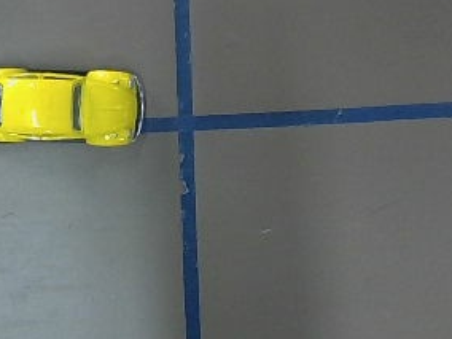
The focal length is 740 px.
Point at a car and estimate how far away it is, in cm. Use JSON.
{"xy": [11, 104], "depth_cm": 44.7}
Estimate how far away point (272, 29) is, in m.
0.481
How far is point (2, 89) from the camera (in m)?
0.449
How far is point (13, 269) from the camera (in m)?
0.493
